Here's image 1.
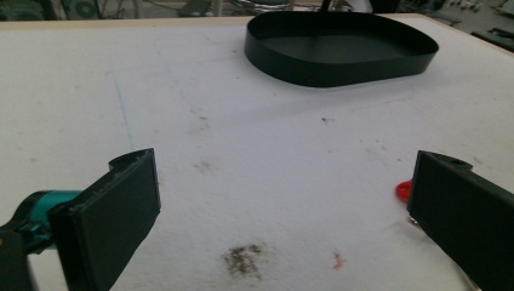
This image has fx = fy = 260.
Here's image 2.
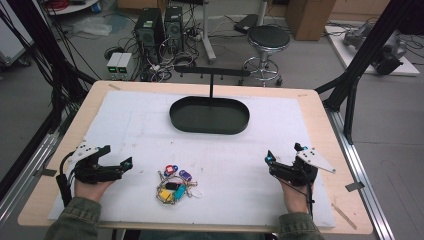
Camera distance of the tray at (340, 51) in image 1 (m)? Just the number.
0.384

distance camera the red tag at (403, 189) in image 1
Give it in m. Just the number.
0.196

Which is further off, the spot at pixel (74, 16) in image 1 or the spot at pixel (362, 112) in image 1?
spot at pixel (74, 16) in image 1

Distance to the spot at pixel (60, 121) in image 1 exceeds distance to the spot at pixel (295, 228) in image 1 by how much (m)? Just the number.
0.038

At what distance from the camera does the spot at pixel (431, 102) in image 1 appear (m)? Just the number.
0.314

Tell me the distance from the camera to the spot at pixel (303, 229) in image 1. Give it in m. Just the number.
0.166

